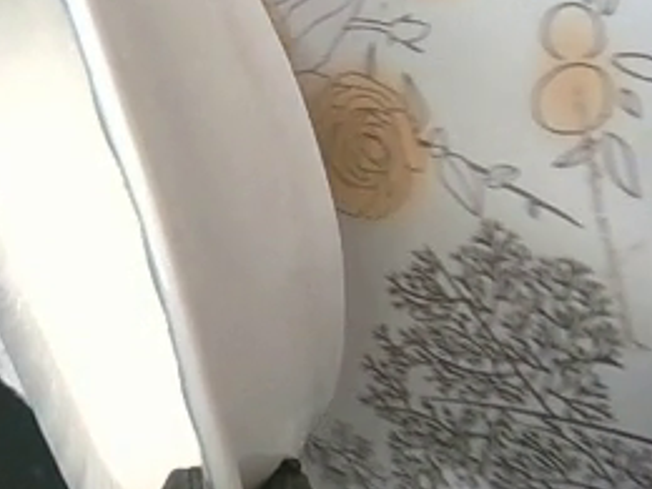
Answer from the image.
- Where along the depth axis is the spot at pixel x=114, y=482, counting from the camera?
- roughly 0.208 m
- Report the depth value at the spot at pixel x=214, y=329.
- roughly 0.116 m
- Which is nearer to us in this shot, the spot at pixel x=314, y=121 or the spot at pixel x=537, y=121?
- the spot at pixel x=537, y=121
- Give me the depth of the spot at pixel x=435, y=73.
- roughly 0.178 m
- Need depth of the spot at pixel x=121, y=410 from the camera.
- roughly 0.208 m
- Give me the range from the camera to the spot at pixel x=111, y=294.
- roughly 0.210 m
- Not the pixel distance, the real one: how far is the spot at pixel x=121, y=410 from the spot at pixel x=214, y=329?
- roughly 0.100 m
